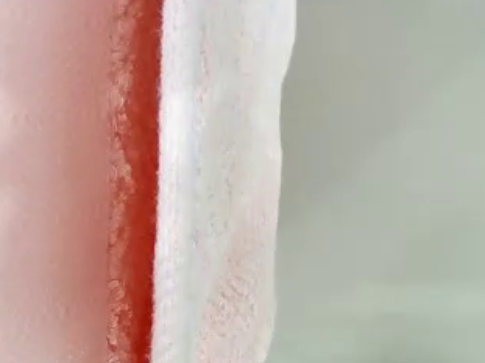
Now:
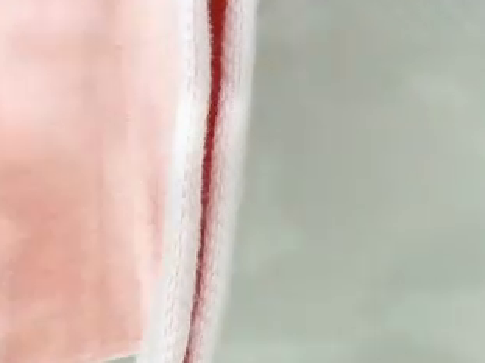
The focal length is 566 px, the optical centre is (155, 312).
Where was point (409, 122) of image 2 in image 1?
[387, 102]
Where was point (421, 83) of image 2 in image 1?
[401, 61]
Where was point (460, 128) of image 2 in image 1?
[443, 110]
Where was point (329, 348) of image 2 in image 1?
[300, 343]
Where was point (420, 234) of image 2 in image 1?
[398, 223]
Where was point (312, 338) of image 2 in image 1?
[281, 333]
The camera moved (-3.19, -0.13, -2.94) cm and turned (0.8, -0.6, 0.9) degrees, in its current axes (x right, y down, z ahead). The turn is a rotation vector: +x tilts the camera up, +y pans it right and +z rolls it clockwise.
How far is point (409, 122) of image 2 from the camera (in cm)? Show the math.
Same point in image 1: (387, 102)
Lens distortion: too large to triangulate
Depth ≈ 45.2 cm
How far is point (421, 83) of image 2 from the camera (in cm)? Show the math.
Same point in image 1: (401, 61)
Lens distortion: too large to triangulate
Depth ≈ 43.8 cm
